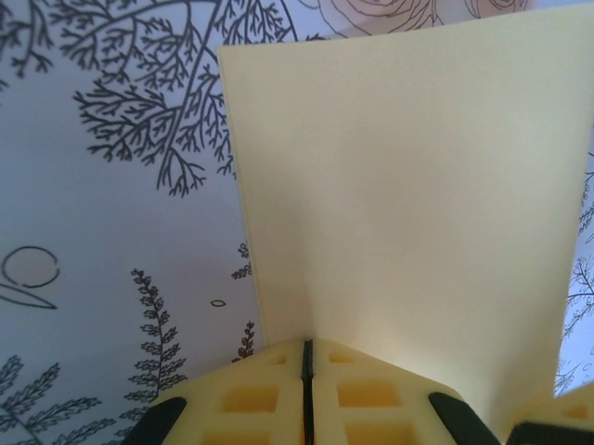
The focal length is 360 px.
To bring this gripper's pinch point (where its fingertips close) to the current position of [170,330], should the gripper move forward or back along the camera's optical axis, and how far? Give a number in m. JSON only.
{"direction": "back", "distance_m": 0.021}

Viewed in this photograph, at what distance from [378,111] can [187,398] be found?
71mm

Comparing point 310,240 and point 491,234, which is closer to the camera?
point 310,240

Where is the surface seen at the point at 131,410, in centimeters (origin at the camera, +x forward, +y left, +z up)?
(7.3, 3.5, -3.8)

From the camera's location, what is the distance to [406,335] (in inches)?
4.44

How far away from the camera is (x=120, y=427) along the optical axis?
0.07 m

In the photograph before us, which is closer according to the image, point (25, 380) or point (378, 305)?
point (25, 380)

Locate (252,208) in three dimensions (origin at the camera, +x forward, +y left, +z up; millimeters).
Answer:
(75, 10, 3)

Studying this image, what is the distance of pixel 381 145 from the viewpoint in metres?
0.09

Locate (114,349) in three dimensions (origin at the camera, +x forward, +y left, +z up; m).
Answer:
(0.068, 0.035, -0.024)

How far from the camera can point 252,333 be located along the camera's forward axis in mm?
84

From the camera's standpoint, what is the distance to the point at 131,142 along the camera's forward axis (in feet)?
0.20

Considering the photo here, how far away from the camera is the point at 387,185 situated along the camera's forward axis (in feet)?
0.30

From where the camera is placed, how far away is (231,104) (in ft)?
0.22

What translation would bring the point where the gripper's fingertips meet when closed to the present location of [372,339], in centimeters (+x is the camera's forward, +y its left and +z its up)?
(1.2, -1.9, 0.0)

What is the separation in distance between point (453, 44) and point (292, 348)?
0.276 feet

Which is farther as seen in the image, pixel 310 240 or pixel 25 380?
pixel 310 240

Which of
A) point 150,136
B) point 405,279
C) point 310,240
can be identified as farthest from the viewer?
point 405,279

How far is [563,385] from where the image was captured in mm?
205

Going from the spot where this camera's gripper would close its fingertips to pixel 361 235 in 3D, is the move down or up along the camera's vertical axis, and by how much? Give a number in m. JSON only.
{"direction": "up", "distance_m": 0.031}

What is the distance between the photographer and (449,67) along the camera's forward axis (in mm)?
91

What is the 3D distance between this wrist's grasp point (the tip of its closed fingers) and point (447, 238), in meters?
0.05

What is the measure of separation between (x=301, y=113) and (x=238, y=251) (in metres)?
0.03

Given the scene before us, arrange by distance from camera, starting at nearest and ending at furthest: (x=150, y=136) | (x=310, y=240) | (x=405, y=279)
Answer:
(x=150, y=136)
(x=310, y=240)
(x=405, y=279)

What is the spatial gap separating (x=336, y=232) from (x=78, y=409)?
0.06 m

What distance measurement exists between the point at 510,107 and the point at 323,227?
70 mm
